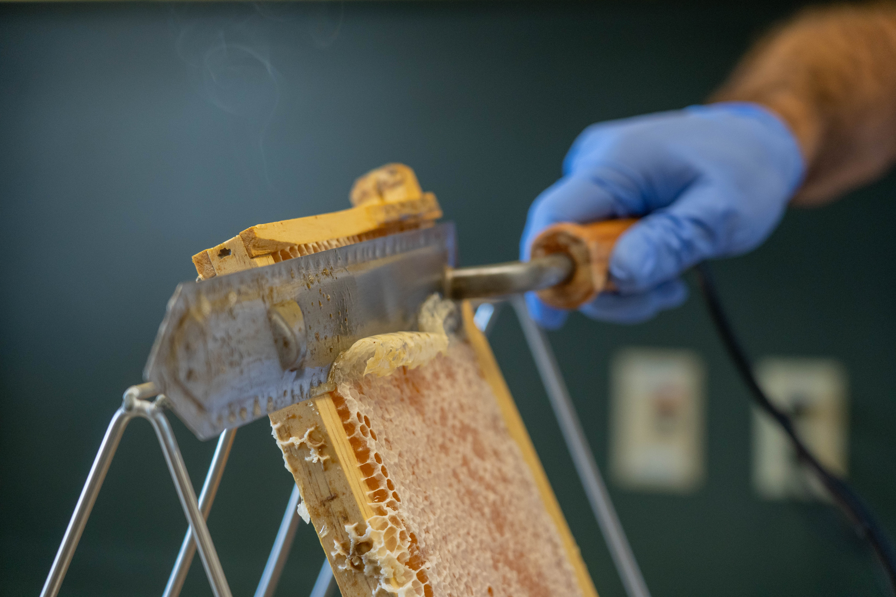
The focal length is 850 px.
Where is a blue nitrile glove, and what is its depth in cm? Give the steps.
Location: (675, 199)
Edges: (528, 295), (788, 132)
Size in pixels = √((788 - 528)² + (295 - 132)²) = 307 px
Physical size ≈ 17.4 cm
Distance from the camera = focal length × physical size / size in pixels = 850 × 17.4 / 307 = 48.2 cm
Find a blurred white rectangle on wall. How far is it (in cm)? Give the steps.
Location: (657, 420)
Edges: (655, 350), (658, 490)
Size in pixels = √((658 - 655)² + (490 - 350)²) = 140 px
Physical size ≈ 12.0 cm
Distance from the camera = focal length × physical size / size in pixels = 850 × 12.0 / 140 = 72.9 cm
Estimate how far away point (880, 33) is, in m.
0.605
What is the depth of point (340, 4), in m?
0.632
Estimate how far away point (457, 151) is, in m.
0.695
